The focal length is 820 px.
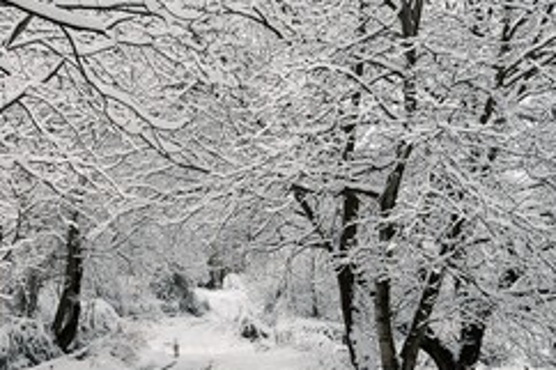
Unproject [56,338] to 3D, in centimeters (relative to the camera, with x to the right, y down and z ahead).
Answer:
(-715, 495, 2563)

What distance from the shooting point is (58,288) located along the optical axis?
33640 mm

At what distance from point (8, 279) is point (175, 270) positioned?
15.7m

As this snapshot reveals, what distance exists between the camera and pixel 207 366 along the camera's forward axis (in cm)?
2699

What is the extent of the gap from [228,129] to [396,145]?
3.86 m

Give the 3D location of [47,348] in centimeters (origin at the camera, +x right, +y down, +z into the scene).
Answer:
(-683, 481, 2345)

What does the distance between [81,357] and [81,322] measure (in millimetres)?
7254

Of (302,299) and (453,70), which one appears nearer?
(453,70)

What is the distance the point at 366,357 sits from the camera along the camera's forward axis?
18801mm

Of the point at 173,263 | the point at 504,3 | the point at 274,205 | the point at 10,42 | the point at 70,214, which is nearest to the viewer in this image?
the point at 10,42

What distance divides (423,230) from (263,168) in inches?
114

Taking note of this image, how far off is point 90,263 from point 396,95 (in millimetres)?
19163

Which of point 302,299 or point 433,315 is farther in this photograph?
point 302,299

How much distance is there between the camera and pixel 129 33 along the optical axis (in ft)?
23.9

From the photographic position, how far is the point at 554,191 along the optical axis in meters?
13.8

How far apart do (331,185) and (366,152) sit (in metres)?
0.88

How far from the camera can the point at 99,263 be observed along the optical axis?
102ft

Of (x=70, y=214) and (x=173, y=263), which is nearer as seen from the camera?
(x=70, y=214)

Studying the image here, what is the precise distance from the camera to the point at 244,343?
135 ft

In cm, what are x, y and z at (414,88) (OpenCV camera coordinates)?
(211, -148, 1348)

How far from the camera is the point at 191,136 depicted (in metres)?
14.3

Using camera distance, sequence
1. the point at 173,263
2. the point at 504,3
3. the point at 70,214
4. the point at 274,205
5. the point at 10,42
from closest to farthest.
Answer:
1. the point at 10,42
2. the point at 504,3
3. the point at 274,205
4. the point at 70,214
5. the point at 173,263

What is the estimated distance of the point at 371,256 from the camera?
1475 centimetres
